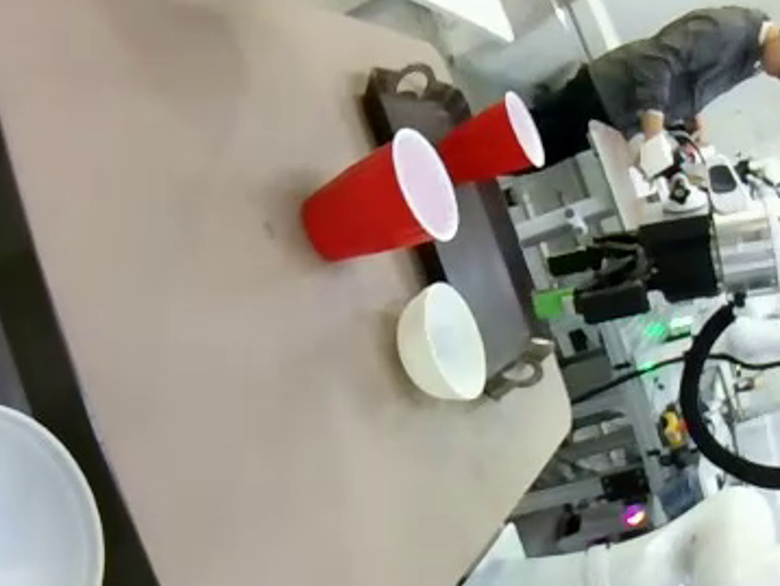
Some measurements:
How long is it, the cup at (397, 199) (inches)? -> roughly 5.0 inches
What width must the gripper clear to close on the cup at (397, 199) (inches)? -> roughly 3.2 inches
